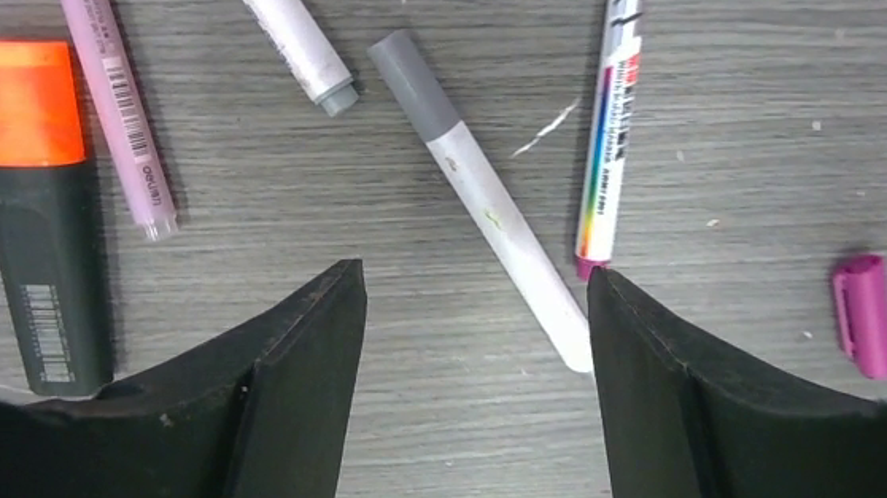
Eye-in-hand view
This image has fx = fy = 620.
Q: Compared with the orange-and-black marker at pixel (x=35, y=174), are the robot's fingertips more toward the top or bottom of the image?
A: Bottom
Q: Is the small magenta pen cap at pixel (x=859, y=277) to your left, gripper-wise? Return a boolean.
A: False
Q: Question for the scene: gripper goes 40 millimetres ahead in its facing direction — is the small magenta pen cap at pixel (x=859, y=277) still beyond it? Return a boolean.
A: False
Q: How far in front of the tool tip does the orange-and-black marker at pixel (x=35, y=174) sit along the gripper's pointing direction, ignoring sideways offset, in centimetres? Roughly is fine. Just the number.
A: 3
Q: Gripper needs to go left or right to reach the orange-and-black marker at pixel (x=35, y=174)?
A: left
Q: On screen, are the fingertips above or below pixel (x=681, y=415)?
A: Above
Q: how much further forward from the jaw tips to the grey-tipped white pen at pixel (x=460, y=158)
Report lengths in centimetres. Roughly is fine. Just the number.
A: 4
